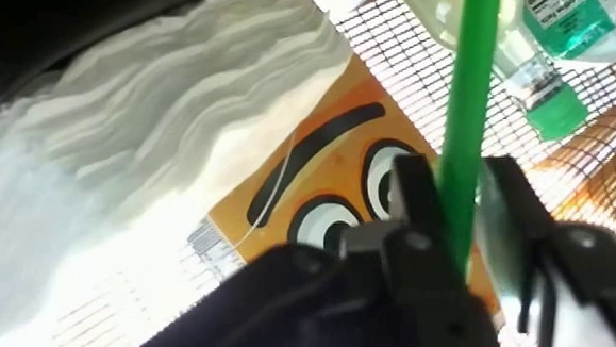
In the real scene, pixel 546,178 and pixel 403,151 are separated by 102 cm, point to point.
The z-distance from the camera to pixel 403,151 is 57 cm.
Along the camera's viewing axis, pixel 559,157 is 156 cm out.
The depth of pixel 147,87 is 23 cm.
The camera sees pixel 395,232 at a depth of 13 cm.
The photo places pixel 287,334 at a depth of 11 cm.
